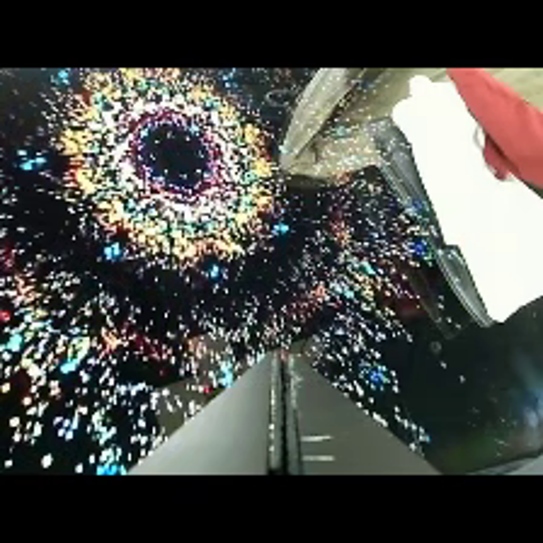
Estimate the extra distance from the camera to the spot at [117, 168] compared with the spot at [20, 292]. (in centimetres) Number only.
8.8
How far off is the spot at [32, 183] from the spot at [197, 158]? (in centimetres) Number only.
17.6
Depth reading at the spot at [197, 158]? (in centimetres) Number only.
62.3
